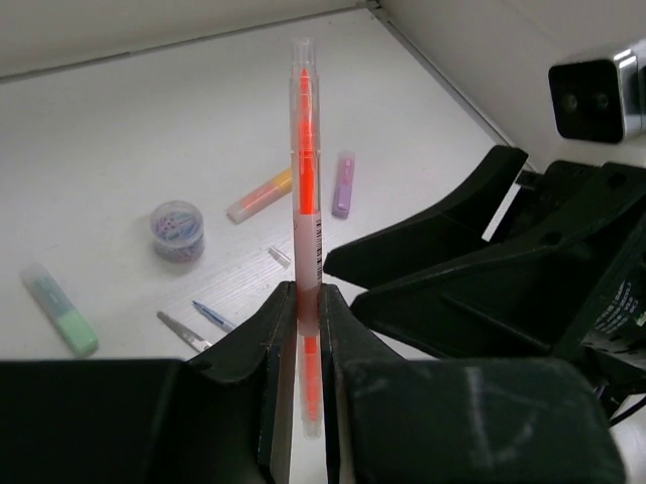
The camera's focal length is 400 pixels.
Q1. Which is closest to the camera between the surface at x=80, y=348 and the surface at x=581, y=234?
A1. The surface at x=581, y=234.

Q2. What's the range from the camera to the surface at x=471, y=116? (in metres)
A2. About 0.747 m.

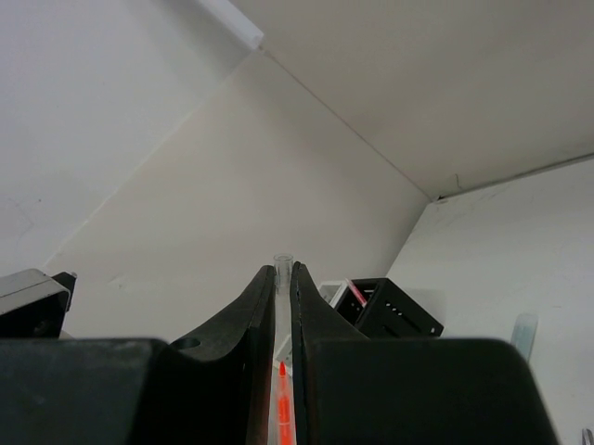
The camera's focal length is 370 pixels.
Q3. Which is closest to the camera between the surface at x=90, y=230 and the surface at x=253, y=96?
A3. The surface at x=90, y=230.

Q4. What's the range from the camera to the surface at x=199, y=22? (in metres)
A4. About 0.810 m.

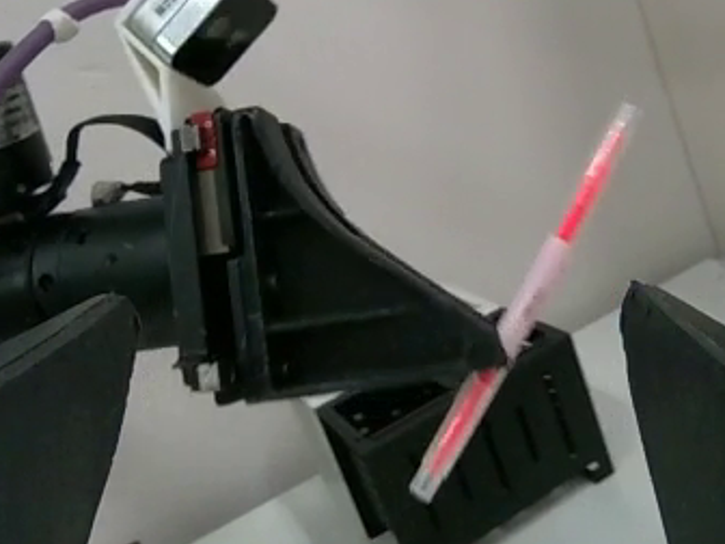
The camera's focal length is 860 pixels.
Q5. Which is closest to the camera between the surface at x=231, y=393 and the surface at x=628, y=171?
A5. The surface at x=231, y=393.

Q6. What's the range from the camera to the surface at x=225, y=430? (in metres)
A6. About 0.872 m.

